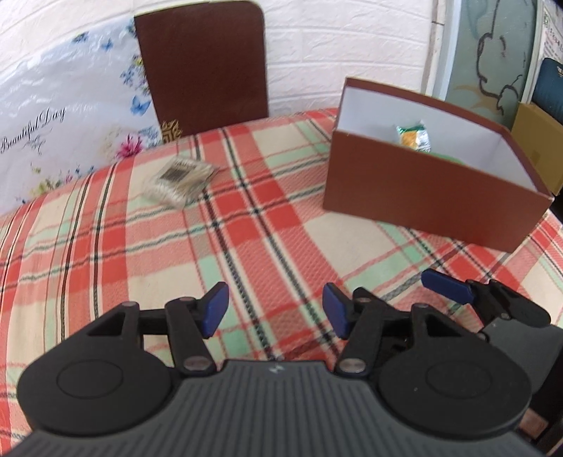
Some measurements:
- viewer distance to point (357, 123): 371mm
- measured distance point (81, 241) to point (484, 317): 424mm
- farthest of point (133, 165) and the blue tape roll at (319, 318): Not found
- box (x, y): (433, 197)
